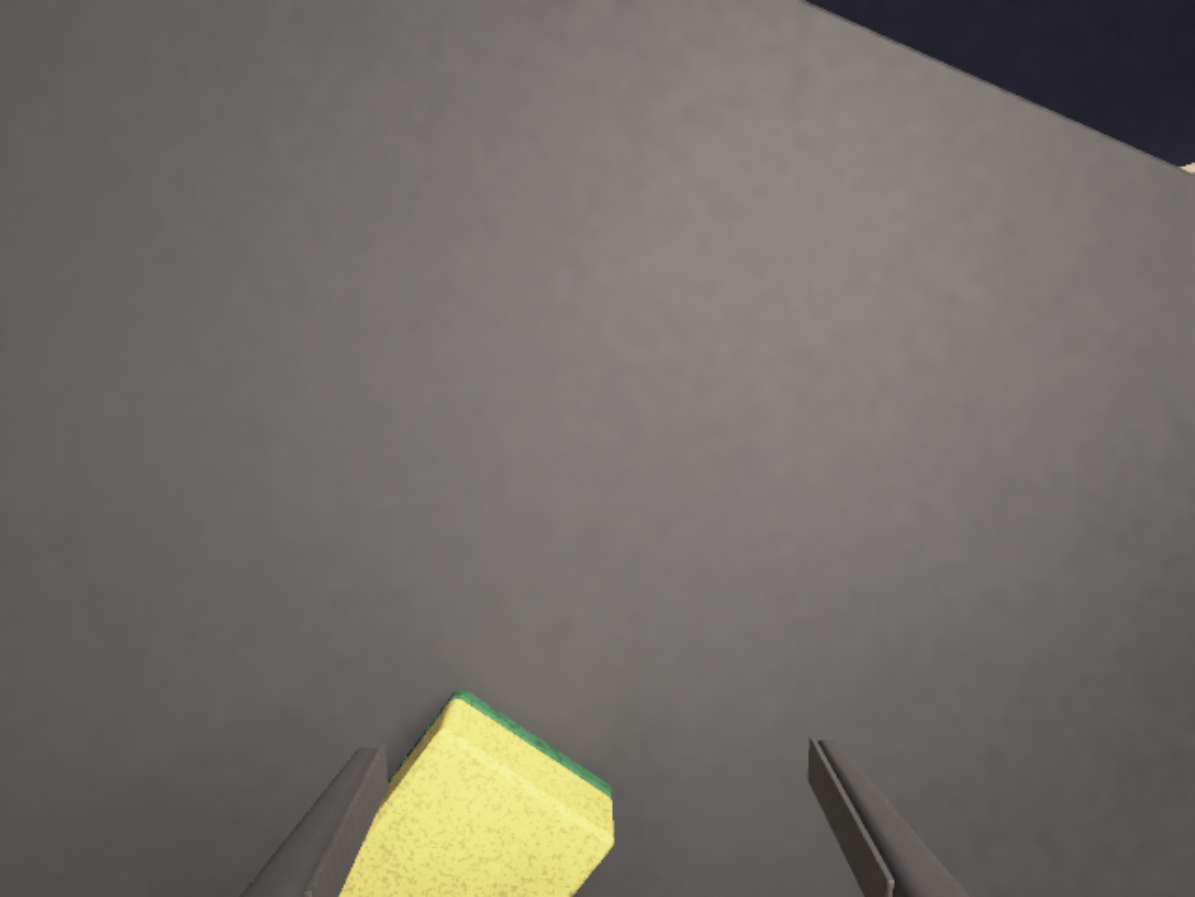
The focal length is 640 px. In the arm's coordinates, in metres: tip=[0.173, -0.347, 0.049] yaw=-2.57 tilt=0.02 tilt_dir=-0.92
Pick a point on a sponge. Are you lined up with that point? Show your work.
Sponge: at (484, 815)
Going straight down, the gripper lands at: (596, 603)
Error right in the picture ≈ -0.039 m
Error up in the picture ≈ -0.062 m
Picture right, in the arm's axes = (cos(yaw), sin(yaw)) = (cos(-2.57), sin(-2.57)) = (-0.841, -0.541)
Picture up, in the arm's axes = (-sin(yaw), cos(yaw)) = (0.541, -0.841)
Move = error right × picture right + error up × picture up = -0.039 × (-0.841, -0.541) + (-0.062) × (0.541, -0.841) = (-0.001, 0.073) m
New position = tip + move = (0.173, -0.347) + (-0.001, 0.073) = (0.172, -0.274) m
Distance to move = √((-0.001)² + 0.073²) = 0.073 m
Lined up (within 0.02 m)? 0.073 ≥ 0.02, so no
